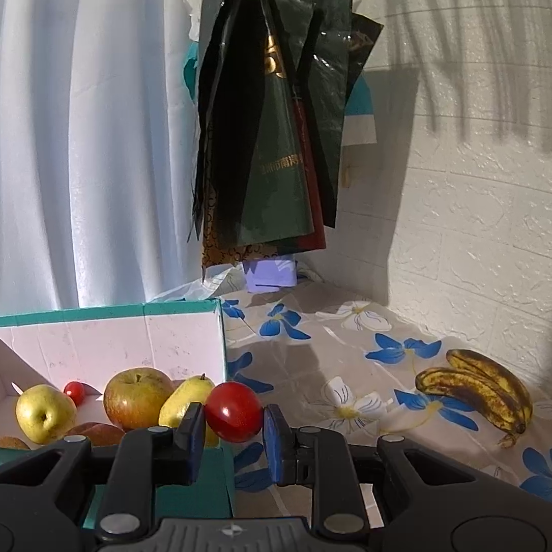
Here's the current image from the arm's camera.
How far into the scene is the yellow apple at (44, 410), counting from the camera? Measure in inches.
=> 12.5
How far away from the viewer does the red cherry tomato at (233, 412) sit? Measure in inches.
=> 5.3
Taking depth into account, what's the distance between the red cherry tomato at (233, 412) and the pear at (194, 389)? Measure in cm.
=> 17.2
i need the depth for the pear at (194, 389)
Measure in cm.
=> 30.3
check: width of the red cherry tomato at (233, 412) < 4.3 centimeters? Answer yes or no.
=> Yes
